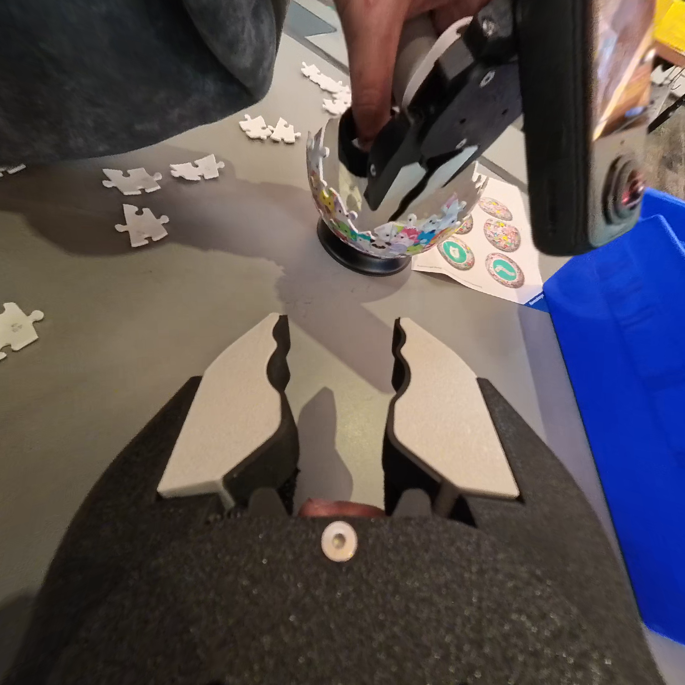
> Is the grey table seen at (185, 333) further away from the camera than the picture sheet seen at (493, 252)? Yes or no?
No.
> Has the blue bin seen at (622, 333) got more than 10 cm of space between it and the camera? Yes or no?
Yes.
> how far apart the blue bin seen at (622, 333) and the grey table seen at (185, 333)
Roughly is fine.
30 cm.
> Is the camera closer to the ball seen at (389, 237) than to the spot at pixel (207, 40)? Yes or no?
No.
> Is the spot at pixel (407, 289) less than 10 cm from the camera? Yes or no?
No.
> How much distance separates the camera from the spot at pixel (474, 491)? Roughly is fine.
6 cm.
